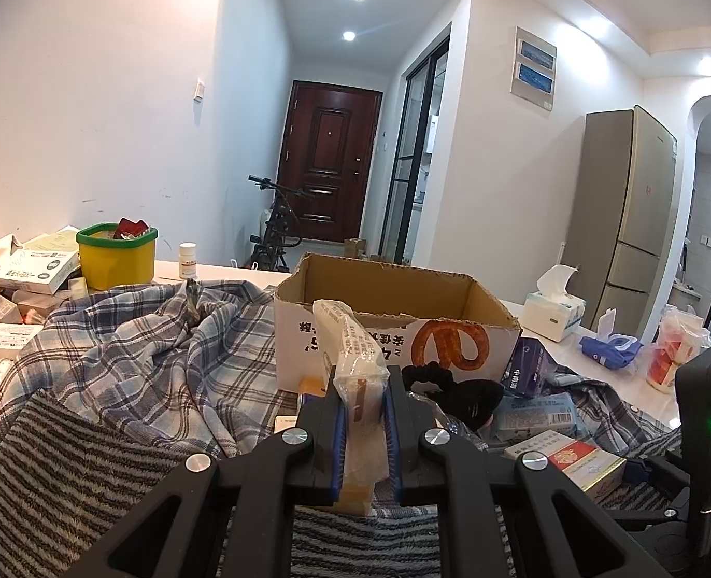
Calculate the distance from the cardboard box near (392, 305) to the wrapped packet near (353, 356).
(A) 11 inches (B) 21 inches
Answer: A
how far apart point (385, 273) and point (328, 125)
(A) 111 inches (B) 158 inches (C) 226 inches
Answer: B
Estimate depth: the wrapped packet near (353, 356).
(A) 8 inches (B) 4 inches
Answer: B
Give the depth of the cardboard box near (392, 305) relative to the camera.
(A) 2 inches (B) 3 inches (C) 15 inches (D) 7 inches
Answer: C
